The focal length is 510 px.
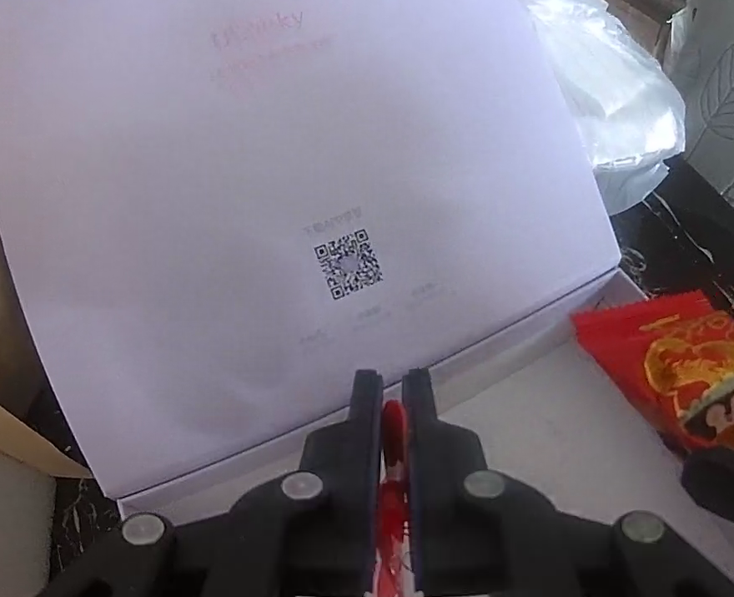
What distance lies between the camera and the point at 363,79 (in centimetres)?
17.1

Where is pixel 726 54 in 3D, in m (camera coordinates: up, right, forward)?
(0.206, 0.315, 0.329)

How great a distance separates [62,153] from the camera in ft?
0.483

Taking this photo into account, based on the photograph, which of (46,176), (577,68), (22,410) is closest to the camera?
(46,176)

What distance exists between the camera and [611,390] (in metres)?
0.229

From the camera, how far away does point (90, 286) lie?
0.152 meters

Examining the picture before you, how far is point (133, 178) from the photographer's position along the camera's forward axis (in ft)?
0.504

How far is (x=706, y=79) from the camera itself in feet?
1.155

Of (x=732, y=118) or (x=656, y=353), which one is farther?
(x=732, y=118)

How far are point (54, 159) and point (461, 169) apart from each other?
0.478 feet

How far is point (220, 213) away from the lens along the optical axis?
0.161 meters

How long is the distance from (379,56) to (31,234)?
139mm

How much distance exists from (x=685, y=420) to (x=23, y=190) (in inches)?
8.00

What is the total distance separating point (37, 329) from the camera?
147 millimetres

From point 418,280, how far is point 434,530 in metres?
0.112

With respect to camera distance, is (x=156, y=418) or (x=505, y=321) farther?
(x=505, y=321)

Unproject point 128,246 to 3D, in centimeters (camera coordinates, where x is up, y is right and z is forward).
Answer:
(1.5, -7.8, 15.4)

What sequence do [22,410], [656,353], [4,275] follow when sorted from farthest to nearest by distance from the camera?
[22,410]
[4,275]
[656,353]

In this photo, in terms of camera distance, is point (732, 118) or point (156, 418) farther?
point (732, 118)

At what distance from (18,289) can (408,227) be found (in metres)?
0.138

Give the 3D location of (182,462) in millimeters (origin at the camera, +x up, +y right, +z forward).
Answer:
(-57, -63, 161)

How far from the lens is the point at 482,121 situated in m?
0.182

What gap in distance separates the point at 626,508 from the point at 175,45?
264 millimetres
